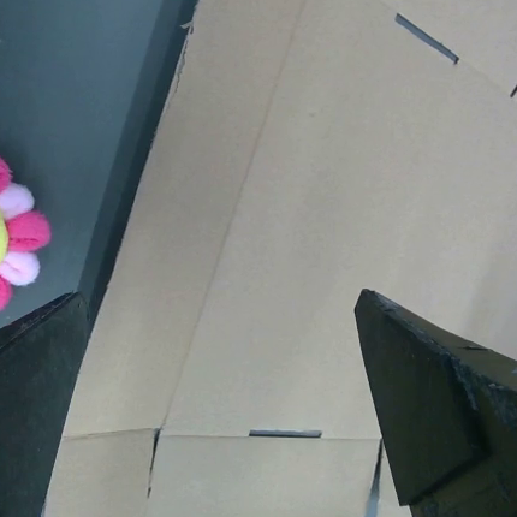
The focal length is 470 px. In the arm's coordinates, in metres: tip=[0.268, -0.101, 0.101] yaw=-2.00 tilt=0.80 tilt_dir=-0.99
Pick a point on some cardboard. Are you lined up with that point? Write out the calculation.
Cardboard: pixel (212, 482)
Where the gripper would land if lowered vertically: (134, 247)
Offset right in the picture ~ 0.043 m
Offset up in the picture ~ -0.151 m
Picture right, in the arm's axes = (cos(yaw), sin(yaw)) = (cos(-2.00), sin(-2.00)) = (-0.416, -0.909)
Picture up, in the arm's axes = (-sin(yaw), cos(yaw)) = (0.909, -0.416)
Move = offset right * picture right + offset up * picture up = 0.043 * (-0.416, -0.909) + (-0.151) * (0.909, -0.416) = (-0.155, 0.024) m
New position = tip + move = (0.268, -0.101) + (-0.155, 0.024) = (0.113, -0.077) m
Distance to move = sqrt((-0.155)**2 + 0.024**2) = 0.157 m
Lined up (within 0.02 m)? 0.157 >= 0.02, so no
